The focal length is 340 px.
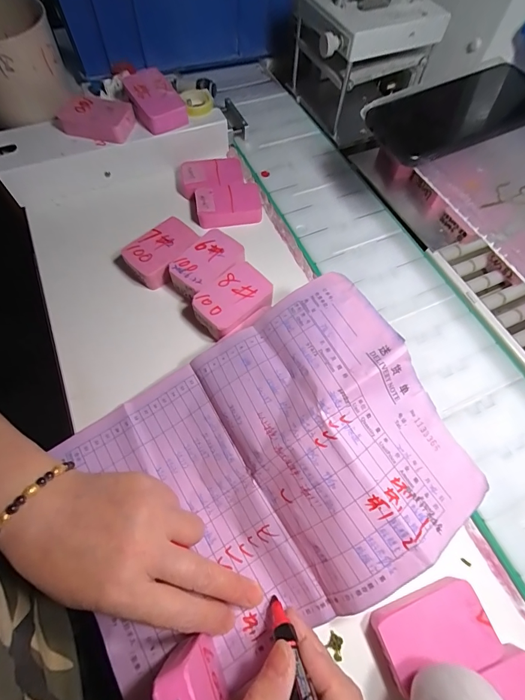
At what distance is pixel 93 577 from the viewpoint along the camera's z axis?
188mm

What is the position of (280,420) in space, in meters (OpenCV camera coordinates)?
(0.013, 0.050, 0.243)

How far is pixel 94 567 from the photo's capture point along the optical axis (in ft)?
0.62

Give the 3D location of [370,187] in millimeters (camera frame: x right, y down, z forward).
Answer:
(131, -197, 413)

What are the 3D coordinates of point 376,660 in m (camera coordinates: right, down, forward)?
(0.075, 0.205, 0.224)

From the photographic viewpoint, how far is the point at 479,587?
24.3cm

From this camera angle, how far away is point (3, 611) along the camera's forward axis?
0.19 metres

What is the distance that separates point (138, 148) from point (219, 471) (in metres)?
0.37

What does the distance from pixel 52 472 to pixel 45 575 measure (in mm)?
57

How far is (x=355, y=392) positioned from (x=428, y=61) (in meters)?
0.46

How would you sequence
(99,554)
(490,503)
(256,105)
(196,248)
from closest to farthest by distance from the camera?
(99,554) → (490,503) → (196,248) → (256,105)

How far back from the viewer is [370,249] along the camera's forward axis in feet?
1.20

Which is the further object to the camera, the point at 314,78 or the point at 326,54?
the point at 314,78

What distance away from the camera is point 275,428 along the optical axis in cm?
24.4

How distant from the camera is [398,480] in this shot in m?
0.22

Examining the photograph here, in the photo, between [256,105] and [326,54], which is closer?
[326,54]

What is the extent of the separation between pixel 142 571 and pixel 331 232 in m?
0.35

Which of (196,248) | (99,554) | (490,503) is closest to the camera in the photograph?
(99,554)

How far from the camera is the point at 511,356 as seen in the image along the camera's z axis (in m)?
0.32

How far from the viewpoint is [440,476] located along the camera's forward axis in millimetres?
229

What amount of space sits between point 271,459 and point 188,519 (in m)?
0.07

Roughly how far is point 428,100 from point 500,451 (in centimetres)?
32.1

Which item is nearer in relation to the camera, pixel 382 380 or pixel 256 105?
pixel 382 380
